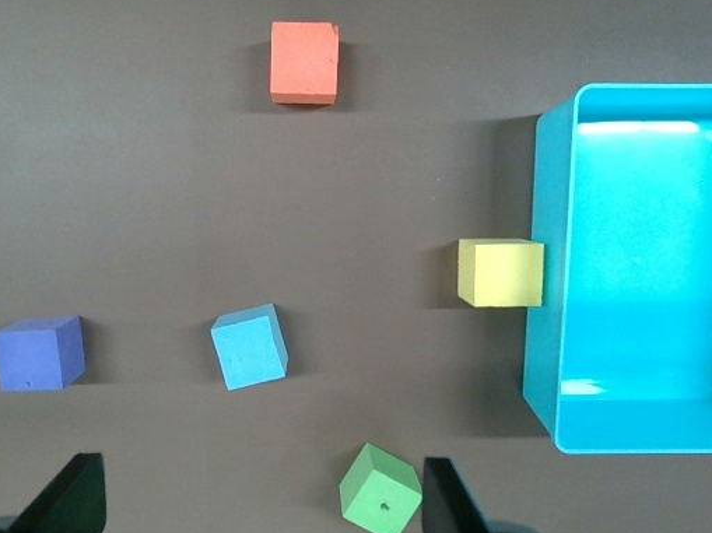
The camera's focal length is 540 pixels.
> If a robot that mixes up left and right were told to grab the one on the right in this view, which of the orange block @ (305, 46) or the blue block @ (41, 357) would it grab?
The blue block.
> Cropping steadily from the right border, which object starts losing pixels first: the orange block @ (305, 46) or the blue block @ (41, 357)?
The orange block.
